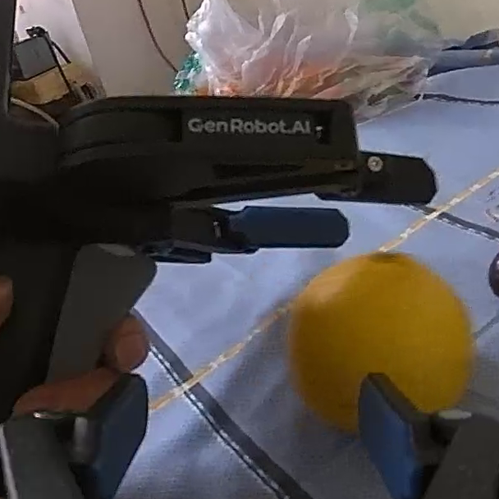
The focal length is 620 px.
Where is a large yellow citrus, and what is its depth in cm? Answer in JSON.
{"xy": [377, 313], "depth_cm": 18.5}
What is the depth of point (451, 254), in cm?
29.5
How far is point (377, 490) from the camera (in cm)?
18.8
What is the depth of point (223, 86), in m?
0.567
